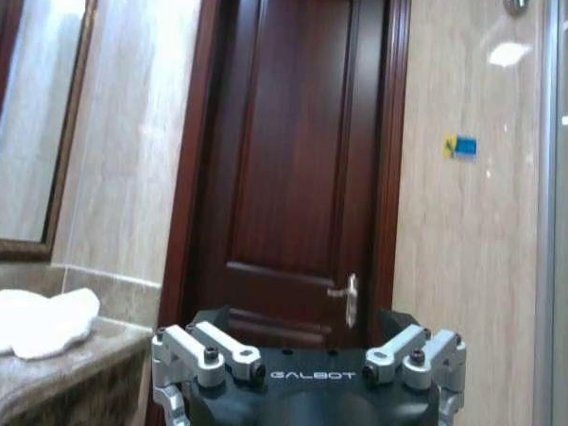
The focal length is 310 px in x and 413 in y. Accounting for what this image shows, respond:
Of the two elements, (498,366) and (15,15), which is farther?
(15,15)

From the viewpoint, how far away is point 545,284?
1.011 metres

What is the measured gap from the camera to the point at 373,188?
46.05 inches

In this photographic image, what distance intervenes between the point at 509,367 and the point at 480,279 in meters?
0.237

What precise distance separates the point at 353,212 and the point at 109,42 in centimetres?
108.1

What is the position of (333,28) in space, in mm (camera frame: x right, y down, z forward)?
(206, -579, 1276)

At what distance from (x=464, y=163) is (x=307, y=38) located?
0.716 meters

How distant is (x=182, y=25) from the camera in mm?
1203

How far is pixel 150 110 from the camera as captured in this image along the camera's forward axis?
117.2 centimetres

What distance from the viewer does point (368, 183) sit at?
1.198m

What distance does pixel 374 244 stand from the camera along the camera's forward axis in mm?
1103

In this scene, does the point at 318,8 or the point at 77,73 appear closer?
the point at 77,73

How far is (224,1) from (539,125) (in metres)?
1.257

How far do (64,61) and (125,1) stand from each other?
290 millimetres

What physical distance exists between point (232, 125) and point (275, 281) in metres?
0.500

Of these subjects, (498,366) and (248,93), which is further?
(248,93)

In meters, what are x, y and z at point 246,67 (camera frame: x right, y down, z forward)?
(-0.156, -0.452, 1.267)

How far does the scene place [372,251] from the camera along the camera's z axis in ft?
3.657

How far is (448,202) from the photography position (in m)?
1.089

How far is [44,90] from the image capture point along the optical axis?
1.171 meters

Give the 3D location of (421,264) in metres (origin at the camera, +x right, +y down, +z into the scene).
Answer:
(0.480, 0.136, 1.066)
